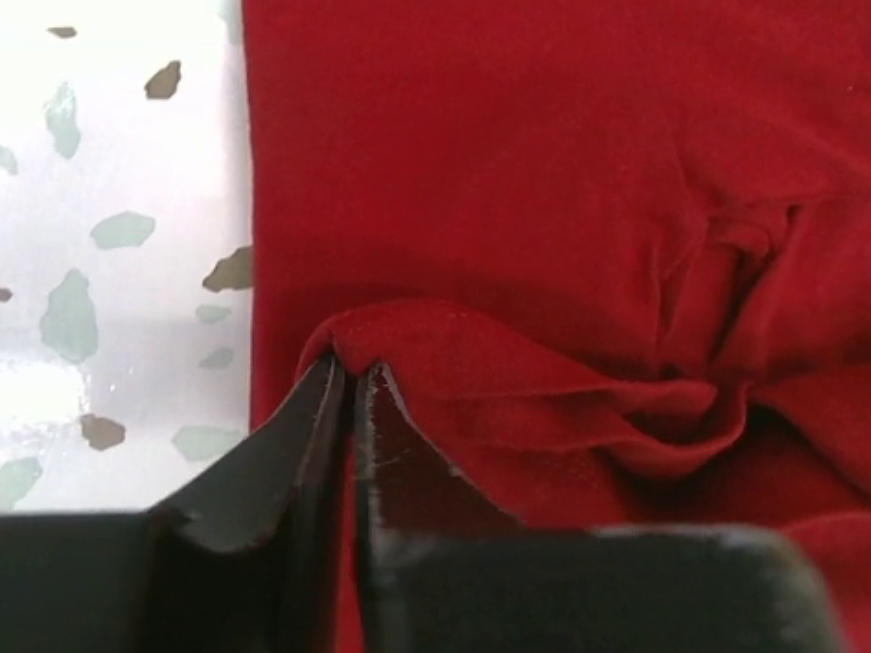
From the wrist camera, does the red cloth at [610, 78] show up left or right of the gripper?
Answer: Relative to the end effector, the red cloth falls on the right.
Along the direction of approach, how far does the red cloth lie ahead of the tips? (Unit: inches)
Answer: In the pointing direction, the distance still to close between the jaws and the red cloth is 2.8in.
